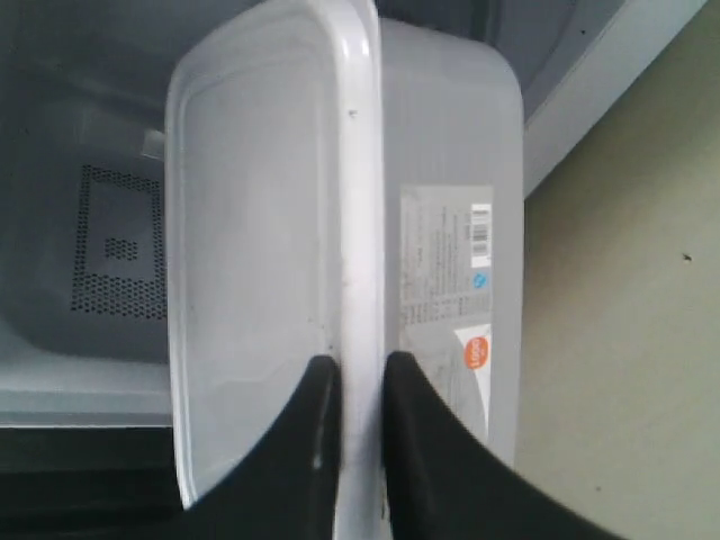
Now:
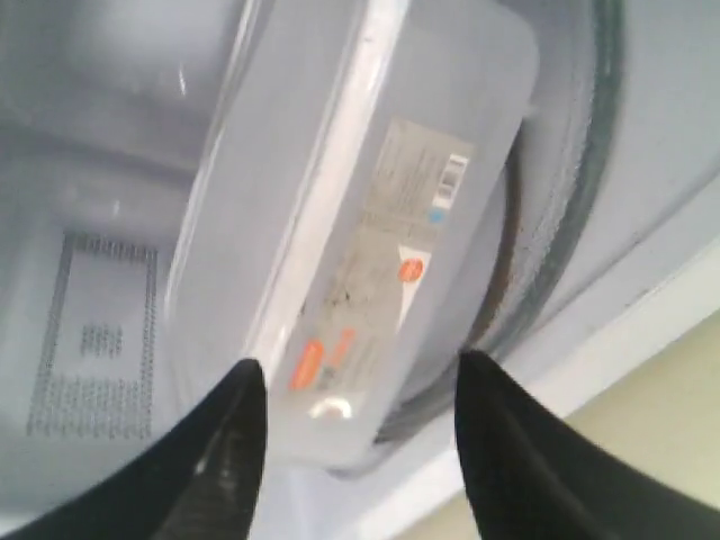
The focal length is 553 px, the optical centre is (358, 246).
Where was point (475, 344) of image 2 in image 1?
hidden
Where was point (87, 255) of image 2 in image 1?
[102, 185]
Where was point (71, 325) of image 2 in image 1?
[95, 235]
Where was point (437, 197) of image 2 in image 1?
moved
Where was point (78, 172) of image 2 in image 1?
[91, 114]
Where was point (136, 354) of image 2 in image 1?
[150, 260]
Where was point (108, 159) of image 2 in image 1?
[115, 104]
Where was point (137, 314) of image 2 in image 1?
[148, 230]
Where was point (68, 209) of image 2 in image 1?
[84, 145]
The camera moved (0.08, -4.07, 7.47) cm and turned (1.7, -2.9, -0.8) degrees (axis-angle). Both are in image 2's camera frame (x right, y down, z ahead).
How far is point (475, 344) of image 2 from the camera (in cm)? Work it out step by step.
Same point in image 1: hidden, so can't triangulate
Depth by eye ~ 19.9 cm
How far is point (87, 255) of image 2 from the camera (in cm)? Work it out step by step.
Same point in image 1: (102, 185)
Lens distortion: small
Without the rotation = (102, 185) rotated by (-1.7, 2.9, 0.8) degrees = (137, 199)
Disparity in y = 199 - 255 = -56 px
Pixels from centre = 199 - 246 = -47 px
Depth = (focal length * move down - pixels from centre * move ahead) / disparity = (553 * (-4.07) - (-47) * 7.47) / (-56) = (-2250.71 - (-351.09)) / (-56) = -1899.62 / (-56) = 33.9 cm
